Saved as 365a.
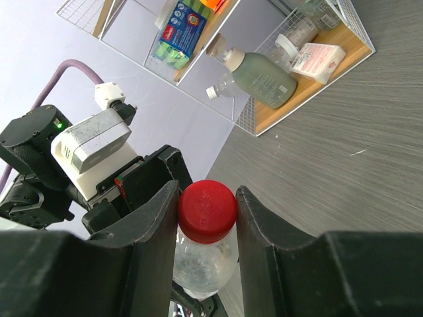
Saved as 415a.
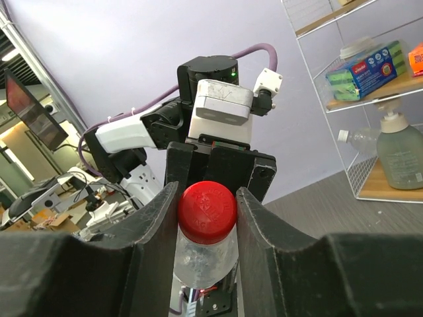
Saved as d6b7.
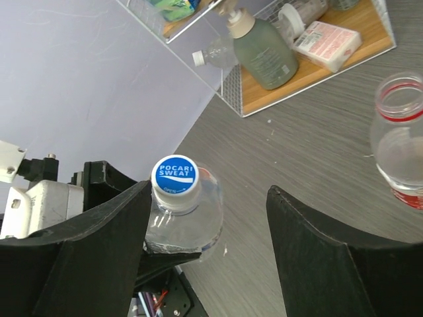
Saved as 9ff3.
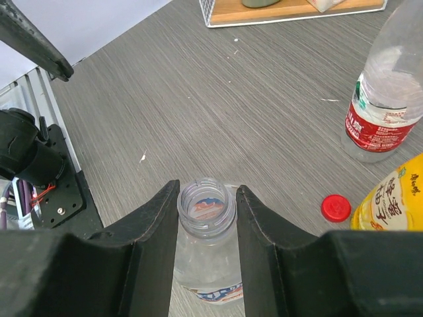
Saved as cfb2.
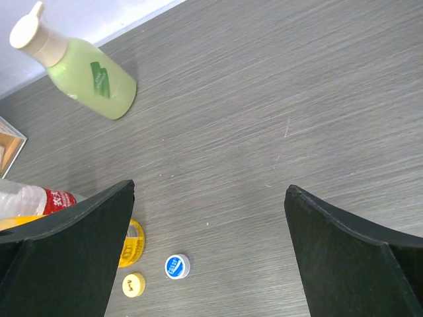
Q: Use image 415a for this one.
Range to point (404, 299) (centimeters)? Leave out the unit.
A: 2.9
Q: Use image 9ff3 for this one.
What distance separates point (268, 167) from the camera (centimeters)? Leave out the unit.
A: 34.8
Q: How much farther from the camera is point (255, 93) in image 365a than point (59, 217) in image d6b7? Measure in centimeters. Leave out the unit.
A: 42.5
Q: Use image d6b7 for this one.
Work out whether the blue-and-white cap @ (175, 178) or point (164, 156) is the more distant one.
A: point (164, 156)
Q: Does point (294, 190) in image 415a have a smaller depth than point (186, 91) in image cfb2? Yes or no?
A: No.
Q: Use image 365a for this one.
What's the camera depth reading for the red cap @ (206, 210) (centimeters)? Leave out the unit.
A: 12.7
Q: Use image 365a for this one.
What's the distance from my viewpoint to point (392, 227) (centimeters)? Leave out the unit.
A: 31.5
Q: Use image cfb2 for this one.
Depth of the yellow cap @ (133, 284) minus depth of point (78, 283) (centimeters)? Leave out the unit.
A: 25.9
